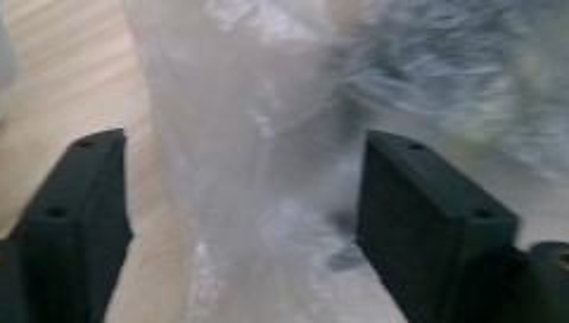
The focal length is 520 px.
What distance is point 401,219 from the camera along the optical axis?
0.094m

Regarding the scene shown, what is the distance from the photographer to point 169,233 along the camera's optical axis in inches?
7.25

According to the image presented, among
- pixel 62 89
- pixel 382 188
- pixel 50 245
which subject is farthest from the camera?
pixel 62 89

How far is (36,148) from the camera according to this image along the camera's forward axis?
18.5cm

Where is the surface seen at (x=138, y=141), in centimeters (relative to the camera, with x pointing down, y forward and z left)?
(-0.8, 19.6, 5.7)

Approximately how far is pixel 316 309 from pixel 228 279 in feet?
0.106

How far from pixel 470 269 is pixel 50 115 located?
16.6 centimetres

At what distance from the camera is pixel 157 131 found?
19.6cm

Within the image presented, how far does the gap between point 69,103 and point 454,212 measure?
16.2 centimetres

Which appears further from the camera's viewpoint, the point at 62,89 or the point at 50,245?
the point at 62,89

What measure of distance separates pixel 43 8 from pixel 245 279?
0.142 metres

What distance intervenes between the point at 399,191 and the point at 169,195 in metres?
0.114

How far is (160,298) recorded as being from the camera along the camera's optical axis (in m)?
0.174

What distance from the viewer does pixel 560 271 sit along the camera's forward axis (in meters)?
0.074

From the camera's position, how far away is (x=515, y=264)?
8.0cm

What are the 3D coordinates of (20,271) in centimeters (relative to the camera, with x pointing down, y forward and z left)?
(1.5, 6.6, 3.7)

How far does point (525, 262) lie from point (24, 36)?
200 mm

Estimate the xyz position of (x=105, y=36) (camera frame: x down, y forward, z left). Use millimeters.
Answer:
(-53, 211, 76)

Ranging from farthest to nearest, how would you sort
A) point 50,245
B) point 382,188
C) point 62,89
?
point 62,89 → point 382,188 → point 50,245

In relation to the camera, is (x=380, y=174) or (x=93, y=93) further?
(x=93, y=93)

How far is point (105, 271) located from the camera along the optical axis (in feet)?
0.281

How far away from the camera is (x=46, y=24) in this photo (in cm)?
20.7
